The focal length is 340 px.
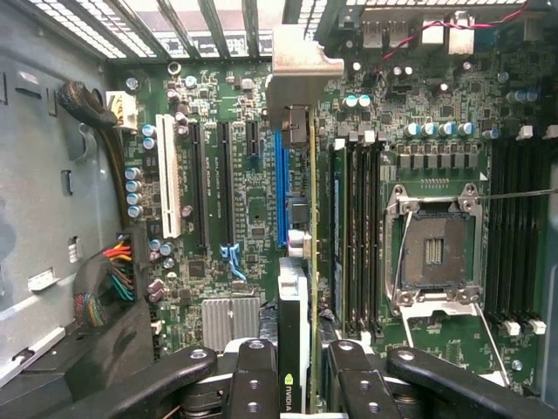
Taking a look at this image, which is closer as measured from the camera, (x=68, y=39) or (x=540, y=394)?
(x=68, y=39)

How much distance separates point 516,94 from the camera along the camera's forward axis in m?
0.245

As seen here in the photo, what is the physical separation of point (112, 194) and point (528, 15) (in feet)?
1.002

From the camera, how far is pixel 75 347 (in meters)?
0.168

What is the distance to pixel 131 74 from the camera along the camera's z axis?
0.243 m

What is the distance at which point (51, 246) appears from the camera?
6.99 inches

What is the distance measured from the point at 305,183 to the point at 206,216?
7.7cm

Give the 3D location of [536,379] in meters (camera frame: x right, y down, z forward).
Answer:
(0.213, 0.137, 0.280)

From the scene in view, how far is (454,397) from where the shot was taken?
0.085 meters

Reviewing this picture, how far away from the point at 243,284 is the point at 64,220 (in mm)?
128

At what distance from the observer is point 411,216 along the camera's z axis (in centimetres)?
26.0

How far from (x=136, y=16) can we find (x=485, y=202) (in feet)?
0.866

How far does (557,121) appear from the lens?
25.3 cm

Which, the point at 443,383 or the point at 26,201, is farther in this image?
the point at 26,201

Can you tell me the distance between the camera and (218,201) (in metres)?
0.255

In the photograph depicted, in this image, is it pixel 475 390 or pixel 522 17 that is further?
pixel 522 17

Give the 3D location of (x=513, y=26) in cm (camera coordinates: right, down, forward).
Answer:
(16.1, -12.8, 23.3)

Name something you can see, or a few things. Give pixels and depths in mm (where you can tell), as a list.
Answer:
- green motherboard (245, 209): 257 mm
- empty processor socket (432, 250): 264 mm
- gpu (300, 262)
